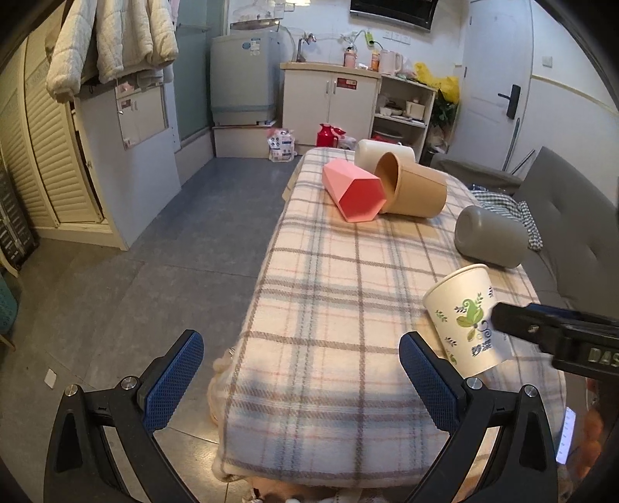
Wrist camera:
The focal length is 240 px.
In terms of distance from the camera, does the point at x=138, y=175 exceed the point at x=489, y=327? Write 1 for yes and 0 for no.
1
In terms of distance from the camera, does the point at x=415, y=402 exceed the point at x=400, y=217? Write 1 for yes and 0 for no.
0
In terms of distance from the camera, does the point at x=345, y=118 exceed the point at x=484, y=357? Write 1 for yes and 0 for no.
1
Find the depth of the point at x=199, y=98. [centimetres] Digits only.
135.6
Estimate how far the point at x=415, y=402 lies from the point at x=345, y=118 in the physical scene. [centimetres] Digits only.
190.9
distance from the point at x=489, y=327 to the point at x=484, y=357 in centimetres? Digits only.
2.3
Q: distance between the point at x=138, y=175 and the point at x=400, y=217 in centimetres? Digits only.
120.3
